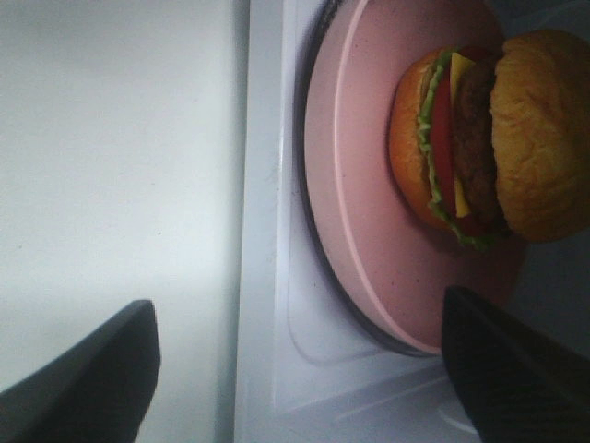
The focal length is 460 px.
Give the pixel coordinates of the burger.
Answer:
(479,138)

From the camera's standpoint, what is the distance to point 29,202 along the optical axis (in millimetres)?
182

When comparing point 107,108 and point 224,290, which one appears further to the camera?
point 224,290

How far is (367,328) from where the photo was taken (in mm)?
243

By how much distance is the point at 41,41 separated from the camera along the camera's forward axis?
18.7cm

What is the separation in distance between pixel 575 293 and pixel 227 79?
1.010 ft

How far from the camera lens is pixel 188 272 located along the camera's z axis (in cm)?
22.9

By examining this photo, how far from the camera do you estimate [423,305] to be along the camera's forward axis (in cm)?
25.7

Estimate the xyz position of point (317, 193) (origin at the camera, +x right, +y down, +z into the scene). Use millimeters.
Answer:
(9, -5, 185)

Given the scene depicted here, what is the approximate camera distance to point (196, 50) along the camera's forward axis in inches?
9.26

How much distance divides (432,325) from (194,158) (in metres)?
0.153

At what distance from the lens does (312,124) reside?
0.186 meters

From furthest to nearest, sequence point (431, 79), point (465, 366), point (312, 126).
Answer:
1. point (431, 79)
2. point (312, 126)
3. point (465, 366)

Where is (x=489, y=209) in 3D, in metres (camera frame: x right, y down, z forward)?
(0.089, 0.002, 0.212)

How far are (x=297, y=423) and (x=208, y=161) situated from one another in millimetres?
131

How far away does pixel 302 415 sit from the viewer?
0.213 metres

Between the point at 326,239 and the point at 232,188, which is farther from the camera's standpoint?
the point at 232,188

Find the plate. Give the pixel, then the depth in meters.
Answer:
[364,232], 0.231 meters
